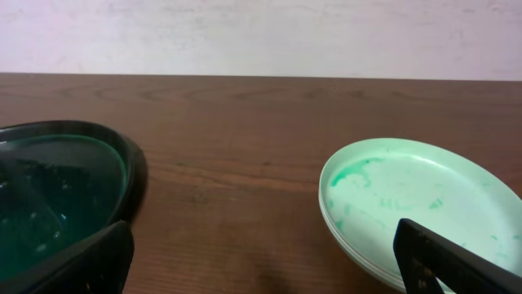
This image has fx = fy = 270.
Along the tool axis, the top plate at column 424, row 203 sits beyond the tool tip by 15.2 cm.
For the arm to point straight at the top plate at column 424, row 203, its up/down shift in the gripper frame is 9.6 cm down.
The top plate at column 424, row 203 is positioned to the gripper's right.
